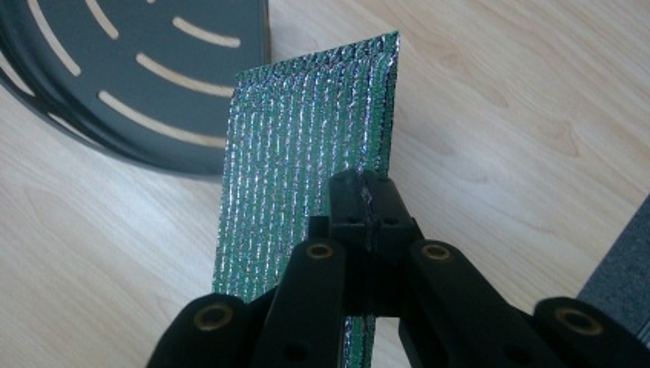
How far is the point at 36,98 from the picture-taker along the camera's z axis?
0.231 meters

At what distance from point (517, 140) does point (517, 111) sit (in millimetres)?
24

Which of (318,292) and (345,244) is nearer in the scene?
(318,292)

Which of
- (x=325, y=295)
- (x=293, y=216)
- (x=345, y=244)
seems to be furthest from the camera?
(x=293, y=216)

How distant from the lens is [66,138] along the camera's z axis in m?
0.250

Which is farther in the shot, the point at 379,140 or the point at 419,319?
the point at 379,140

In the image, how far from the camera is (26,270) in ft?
0.792

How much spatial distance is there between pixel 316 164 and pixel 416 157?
13.9 cm

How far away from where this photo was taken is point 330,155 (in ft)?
0.442

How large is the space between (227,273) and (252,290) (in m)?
0.020

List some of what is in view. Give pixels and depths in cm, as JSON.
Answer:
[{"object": "sheet", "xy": [307, 137], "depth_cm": 14.6}]

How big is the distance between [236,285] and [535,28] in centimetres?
29.8

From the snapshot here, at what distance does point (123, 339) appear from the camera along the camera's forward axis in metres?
0.240

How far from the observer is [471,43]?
26.6cm

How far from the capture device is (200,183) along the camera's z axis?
250 millimetres

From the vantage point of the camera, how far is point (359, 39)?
0.263m

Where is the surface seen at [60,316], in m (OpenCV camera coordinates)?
(-0.191, 0.096, 0.240)

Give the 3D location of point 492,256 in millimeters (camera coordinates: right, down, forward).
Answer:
(128, 56, 252)
